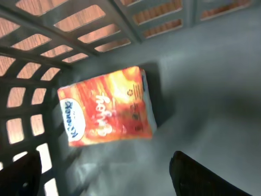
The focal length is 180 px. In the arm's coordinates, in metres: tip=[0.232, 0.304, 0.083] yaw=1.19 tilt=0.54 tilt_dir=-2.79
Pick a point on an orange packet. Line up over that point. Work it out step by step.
Orange packet: at (108, 106)
Going straight down, the gripper lands at: (121, 141)
Gap right in the image ≈ -0.010 m
Gap up in the image ≈ 0.026 m
Image right, in the arm's axes = (cos(yaw), sin(yaw)) = (cos(1.19), sin(1.19)) = (0.372, 0.928)
Image up, in the arm's axes = (-sin(yaw), cos(yaw)) = (-0.928, 0.372)
Move = gap right · image right + gap up · image up = -0.010 · (0.372, 0.928) + 0.026 · (-0.928, 0.372) = (-0.028, 0.000) m
Goal = tip + move = (0.232, 0.304) + (-0.028, 0.000) = (0.204, 0.304) m
Length of the move = √((-0.028)² + 0.000²) = 0.028 m
Lined up already (within 0.02 m)? 0.028 ≥ 0.02, so no
